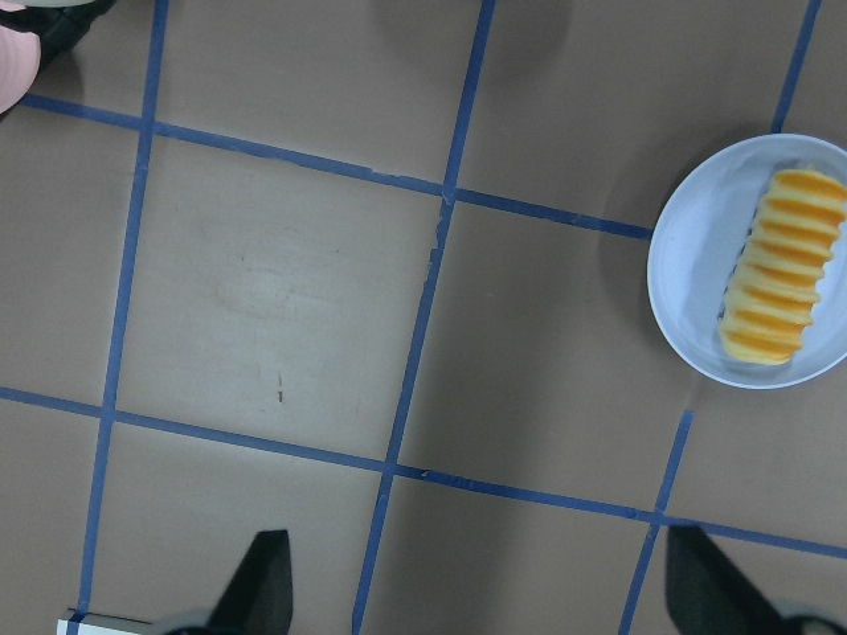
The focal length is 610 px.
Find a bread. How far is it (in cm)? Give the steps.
Position in the image: (772, 296)
Edge pixels: (750, 362), (814, 169)
Apparent span = sqrt((814 - 750)**2 + (362 - 169)**2) = 203 px
Real span ~ 15.3 cm
Distance from the camera = focal length * real span / apparent span = 610 * 15.3 / 203 = 46.0 cm
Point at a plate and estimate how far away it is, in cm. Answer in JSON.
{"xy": [704, 224], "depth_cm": 49.7}
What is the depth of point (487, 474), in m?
0.533
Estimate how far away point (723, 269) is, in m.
0.504
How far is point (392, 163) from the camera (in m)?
0.482
